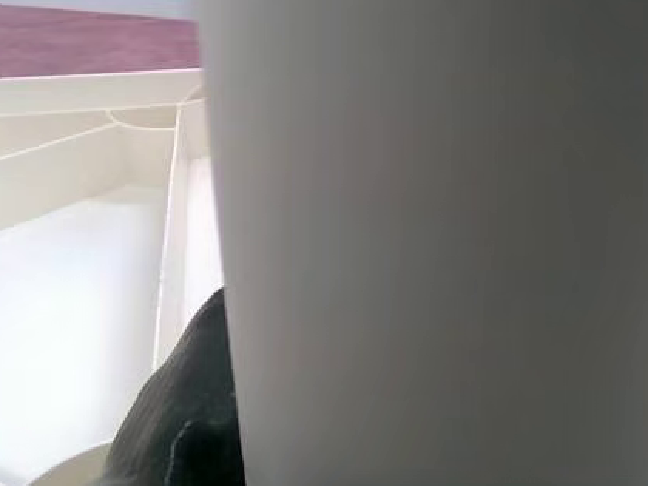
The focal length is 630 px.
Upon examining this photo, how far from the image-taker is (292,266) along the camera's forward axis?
0.06m

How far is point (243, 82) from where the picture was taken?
0.192 ft

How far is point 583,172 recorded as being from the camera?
5.1cm

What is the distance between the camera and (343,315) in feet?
0.20

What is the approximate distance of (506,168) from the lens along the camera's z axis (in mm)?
51

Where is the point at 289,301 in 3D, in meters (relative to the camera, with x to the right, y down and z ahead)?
(-0.003, 0.006, 0.064)

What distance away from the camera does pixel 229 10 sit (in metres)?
0.06

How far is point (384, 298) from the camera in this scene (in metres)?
0.06

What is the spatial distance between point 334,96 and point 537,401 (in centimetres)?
3.5

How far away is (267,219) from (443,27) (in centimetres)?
2.5

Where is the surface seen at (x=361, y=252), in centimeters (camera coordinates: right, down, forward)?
(0.3, 0.1, 5.7)

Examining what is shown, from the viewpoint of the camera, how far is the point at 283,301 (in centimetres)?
6.4

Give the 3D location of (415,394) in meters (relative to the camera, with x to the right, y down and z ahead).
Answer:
(0.009, 0.015, 0.062)

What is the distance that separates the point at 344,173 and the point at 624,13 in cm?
2.5

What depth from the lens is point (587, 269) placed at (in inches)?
2.13

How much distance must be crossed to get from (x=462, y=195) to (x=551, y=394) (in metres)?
0.02

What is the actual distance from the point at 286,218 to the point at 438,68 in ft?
0.07
